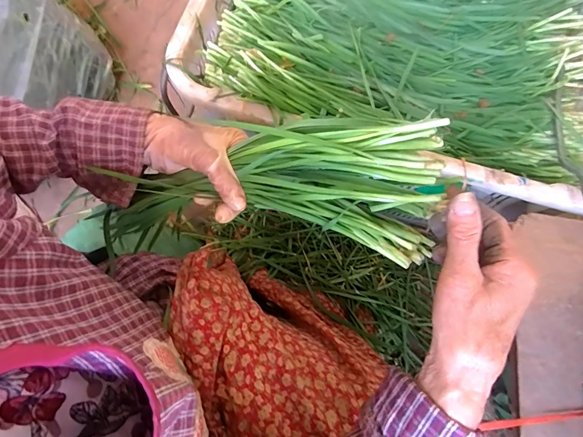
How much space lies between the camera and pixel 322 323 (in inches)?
19.12

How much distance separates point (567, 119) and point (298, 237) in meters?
0.490

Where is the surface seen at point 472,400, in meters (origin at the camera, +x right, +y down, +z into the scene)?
(0.105, 0.106, 0.204)

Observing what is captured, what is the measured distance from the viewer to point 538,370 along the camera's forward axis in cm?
38.6

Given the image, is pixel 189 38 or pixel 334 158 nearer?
pixel 334 158

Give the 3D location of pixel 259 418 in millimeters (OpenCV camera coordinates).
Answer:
(-31, 195, 340)

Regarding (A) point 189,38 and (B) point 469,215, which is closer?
(B) point 469,215

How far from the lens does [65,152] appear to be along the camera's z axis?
333 mm

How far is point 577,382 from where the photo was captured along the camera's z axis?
386 millimetres

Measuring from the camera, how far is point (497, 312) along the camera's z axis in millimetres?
213

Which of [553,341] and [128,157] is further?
[553,341]

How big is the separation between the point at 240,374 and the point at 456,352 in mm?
222

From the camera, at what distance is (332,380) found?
376mm

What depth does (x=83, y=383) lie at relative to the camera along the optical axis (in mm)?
215

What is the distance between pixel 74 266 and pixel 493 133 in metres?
0.542

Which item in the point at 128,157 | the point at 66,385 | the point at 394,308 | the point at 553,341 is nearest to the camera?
the point at 66,385

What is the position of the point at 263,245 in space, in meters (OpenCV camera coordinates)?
(-0.059, 0.058, 0.743)

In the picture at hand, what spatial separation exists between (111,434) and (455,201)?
0.883 ft

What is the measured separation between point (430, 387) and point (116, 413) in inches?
8.21

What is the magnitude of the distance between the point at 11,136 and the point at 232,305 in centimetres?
26.6

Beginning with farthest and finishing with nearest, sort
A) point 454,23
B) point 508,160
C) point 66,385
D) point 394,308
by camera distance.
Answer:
point 394,308 > point 454,23 > point 508,160 > point 66,385

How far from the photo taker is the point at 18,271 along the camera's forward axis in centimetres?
22.3

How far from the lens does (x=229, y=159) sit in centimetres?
33.4
